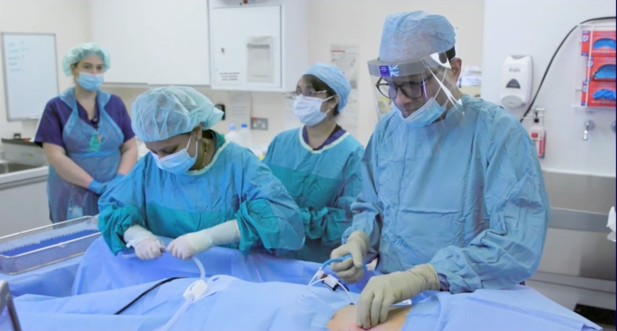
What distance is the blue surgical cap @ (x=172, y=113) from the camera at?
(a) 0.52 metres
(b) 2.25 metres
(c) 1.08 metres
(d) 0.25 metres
(b) 2.25 metres
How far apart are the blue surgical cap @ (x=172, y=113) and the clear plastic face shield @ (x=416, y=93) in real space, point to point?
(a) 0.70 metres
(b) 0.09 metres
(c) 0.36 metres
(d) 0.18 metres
(a) 0.70 metres
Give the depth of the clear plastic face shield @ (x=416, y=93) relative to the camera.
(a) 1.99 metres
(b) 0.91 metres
(a) 1.99 metres
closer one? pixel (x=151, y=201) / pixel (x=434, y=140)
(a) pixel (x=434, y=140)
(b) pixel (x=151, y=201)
(a) pixel (x=434, y=140)
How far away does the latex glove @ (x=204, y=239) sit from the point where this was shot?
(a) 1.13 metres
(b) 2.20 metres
(b) 2.20 metres
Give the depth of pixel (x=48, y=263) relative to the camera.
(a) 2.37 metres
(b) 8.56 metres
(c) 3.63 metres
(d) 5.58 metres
(a) 2.37 metres
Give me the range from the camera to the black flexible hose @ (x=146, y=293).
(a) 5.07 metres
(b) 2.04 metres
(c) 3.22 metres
(b) 2.04 metres
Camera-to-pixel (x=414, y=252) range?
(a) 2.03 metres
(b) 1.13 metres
(a) 2.03 metres
